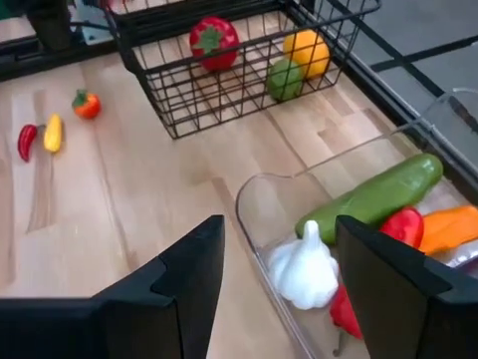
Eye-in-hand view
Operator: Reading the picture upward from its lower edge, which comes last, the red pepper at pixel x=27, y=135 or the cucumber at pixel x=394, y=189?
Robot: The red pepper.
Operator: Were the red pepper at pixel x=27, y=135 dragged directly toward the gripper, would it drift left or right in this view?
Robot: Right.
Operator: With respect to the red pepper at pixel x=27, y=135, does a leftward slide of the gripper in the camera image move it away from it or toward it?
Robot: Toward it.
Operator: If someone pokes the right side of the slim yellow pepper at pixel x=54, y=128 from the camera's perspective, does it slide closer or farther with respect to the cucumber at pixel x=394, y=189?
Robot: Farther.
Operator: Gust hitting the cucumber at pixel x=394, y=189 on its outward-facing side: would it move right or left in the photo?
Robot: Left.
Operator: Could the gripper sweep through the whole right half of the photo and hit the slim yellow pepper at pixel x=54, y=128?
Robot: No.
